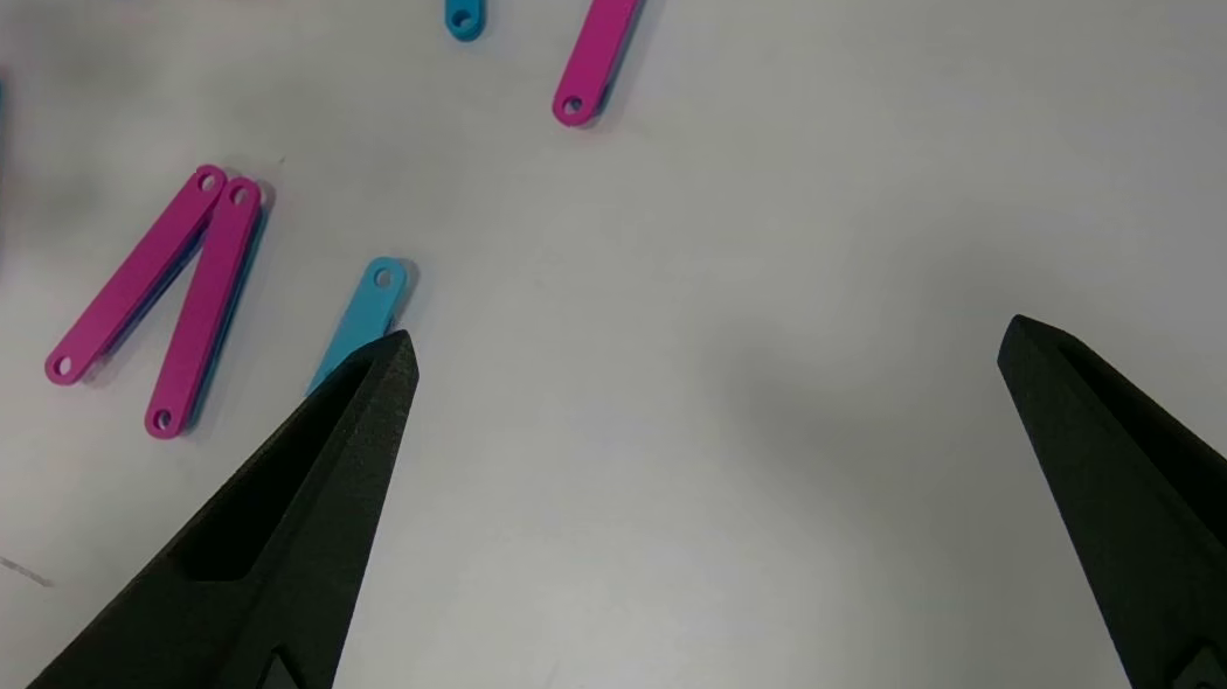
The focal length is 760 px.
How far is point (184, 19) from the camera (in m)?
0.403
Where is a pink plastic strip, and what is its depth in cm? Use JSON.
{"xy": [164, 244], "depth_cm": 36.6}
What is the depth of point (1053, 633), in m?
0.287
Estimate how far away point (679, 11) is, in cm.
35.9
